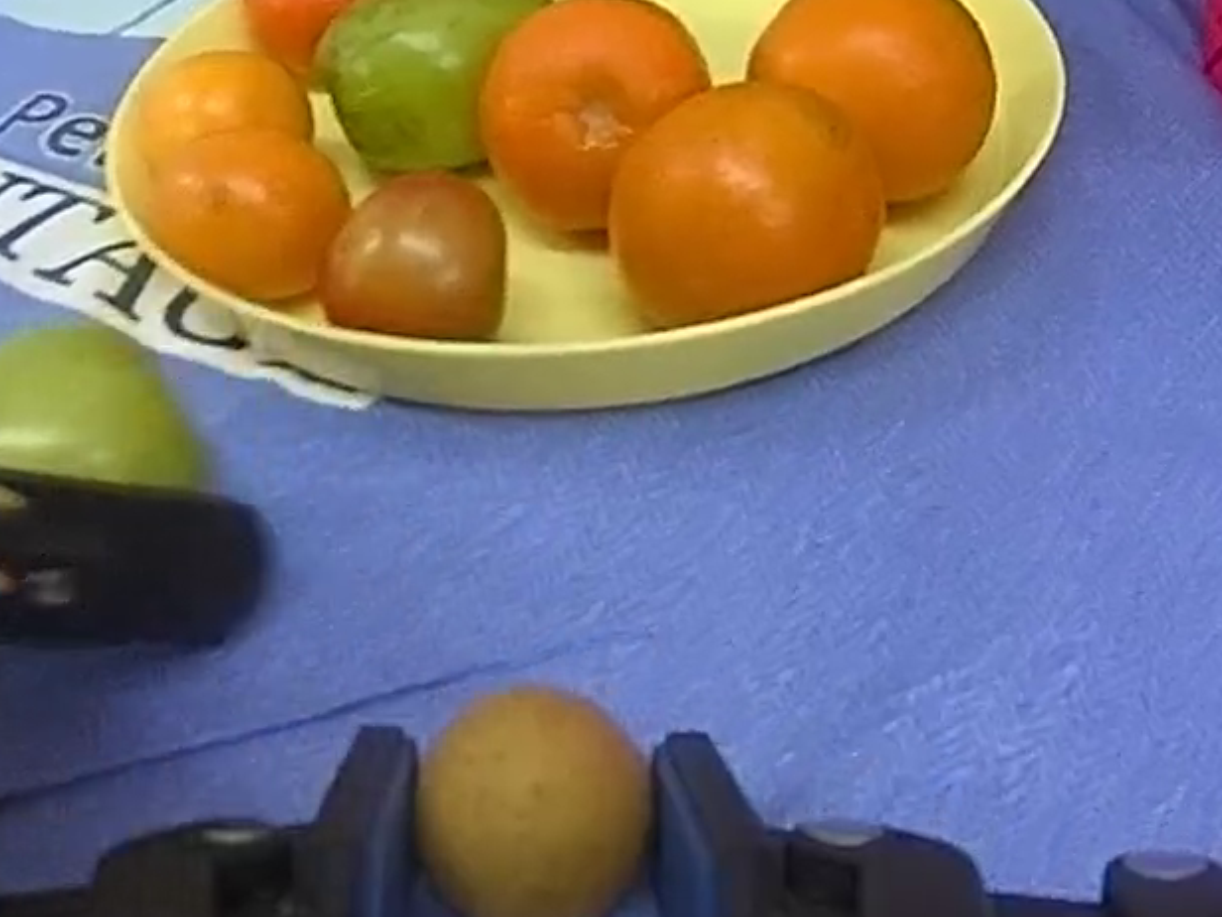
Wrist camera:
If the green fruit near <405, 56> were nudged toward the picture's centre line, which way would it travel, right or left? right
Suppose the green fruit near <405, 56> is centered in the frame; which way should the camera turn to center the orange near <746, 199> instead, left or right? right
